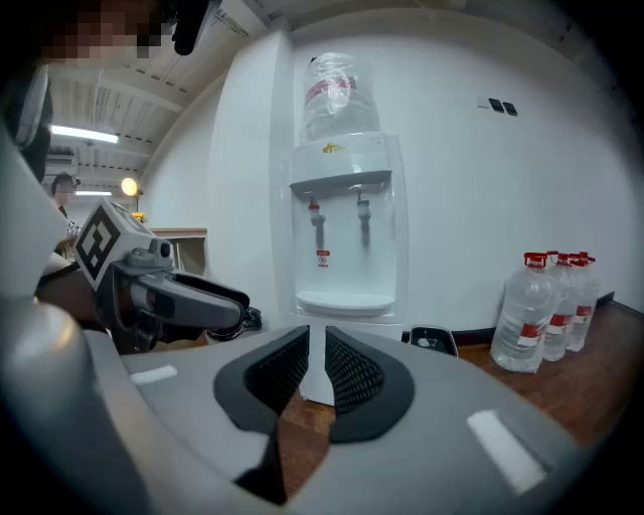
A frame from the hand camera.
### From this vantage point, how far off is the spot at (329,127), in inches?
Approx. 14.0 in.

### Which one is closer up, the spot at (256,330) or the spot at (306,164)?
The spot at (306,164).

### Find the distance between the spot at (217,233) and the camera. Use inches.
Approx. 28.9 in.

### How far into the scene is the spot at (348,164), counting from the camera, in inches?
Approx. 11.9 in.

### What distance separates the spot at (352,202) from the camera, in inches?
Approx. 13.6 in.

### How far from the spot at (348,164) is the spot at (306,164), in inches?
Approx. 4.0 in.

